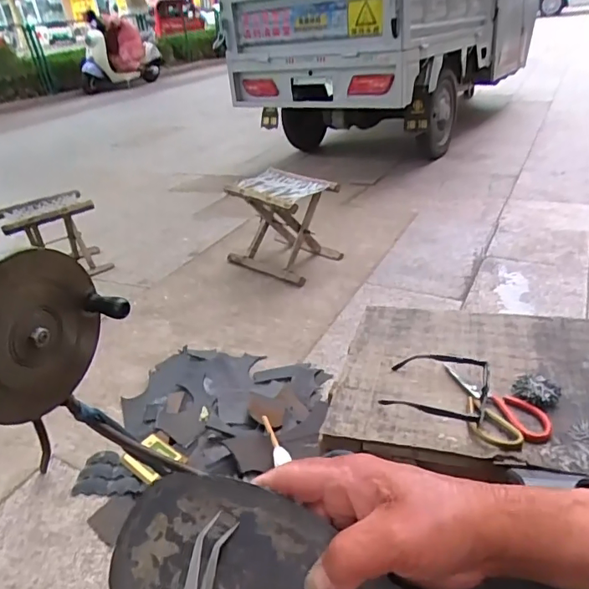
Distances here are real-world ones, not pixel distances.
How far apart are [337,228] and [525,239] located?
0.585m

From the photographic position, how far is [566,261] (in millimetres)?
1396

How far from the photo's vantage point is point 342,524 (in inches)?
10.88

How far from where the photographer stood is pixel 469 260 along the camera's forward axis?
1.466 meters

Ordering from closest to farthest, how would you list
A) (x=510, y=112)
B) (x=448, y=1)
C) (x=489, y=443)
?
(x=489, y=443) → (x=448, y=1) → (x=510, y=112)

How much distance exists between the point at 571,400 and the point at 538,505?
50.6cm

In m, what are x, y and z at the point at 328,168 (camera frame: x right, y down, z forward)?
(0.150, -0.556, 2.174)

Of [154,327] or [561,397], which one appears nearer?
[561,397]

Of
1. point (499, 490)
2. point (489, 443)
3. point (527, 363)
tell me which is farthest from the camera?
point (527, 363)

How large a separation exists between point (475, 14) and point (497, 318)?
1440 millimetres

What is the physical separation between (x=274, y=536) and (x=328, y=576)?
0.040 m

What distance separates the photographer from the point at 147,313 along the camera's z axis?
141.6 centimetres

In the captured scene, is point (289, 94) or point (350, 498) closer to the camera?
point (350, 498)

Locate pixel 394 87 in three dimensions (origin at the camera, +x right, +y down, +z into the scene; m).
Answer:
(0.348, -0.720, 1.713)

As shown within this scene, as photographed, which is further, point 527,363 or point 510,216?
point 510,216

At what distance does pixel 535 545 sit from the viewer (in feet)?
0.815

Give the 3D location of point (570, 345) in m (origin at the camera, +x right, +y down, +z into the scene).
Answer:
(0.440, 0.082, 0.786)

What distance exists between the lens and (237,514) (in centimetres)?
28.5

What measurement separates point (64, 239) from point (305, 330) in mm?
956

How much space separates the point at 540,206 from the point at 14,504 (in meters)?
1.714

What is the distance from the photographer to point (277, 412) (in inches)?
39.54

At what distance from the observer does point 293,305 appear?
139.5 centimetres

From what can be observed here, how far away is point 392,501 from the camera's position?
0.833 ft
